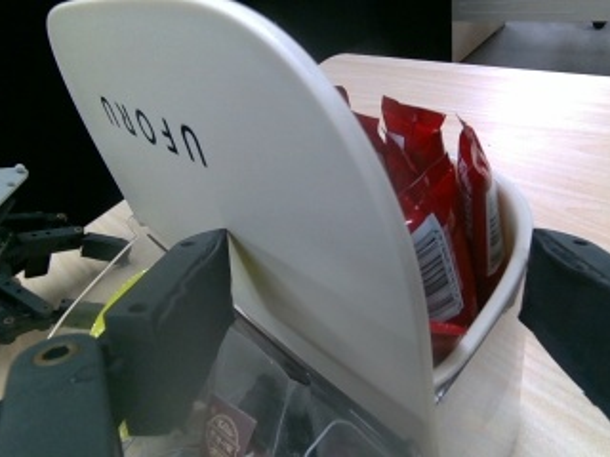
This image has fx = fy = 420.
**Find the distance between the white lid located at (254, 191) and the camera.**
The white lid located at (254, 191) is at a depth of 88 mm.

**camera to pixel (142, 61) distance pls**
The depth at pixel (142, 61) is 96 mm.

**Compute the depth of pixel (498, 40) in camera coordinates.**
Pixel (498, 40) sits 1846 mm from the camera.

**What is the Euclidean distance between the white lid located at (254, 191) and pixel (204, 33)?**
The real-world distance between the white lid located at (254, 191) and pixel (204, 33) is approximately 31 mm.

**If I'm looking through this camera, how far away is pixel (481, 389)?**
The estimated depth of pixel (481, 389) from the camera is 109 mm.

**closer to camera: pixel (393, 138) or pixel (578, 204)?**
Between pixel (393, 138) and pixel (578, 204), the one that comes first in depth is pixel (393, 138).

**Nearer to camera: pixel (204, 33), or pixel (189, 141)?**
Pixel (204, 33) and pixel (189, 141) differ in depth, and the closer of them is pixel (204, 33).

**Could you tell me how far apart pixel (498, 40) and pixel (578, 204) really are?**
The straight-line distance between pixel (498, 40) and pixel (578, 204) is 1932 mm.

